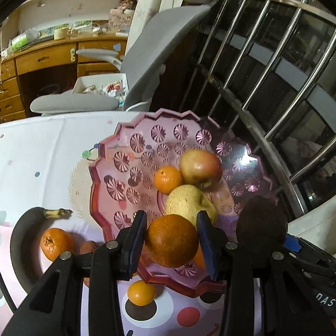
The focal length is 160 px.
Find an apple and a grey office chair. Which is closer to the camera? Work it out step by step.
Apple: pixel (200, 165), depth ≈ 22.2 cm
Grey office chair: pixel (145, 59), depth ≈ 38.5 cm
Comparison: 22.2 < 38.5
Closer to the camera: apple
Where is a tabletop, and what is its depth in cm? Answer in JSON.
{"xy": [41, 145], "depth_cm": 23.4}
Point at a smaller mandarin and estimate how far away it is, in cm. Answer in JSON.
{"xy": [141, 292], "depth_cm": 14.2}
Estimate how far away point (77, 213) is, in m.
0.196
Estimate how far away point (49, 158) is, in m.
0.225
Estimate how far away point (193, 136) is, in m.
0.282
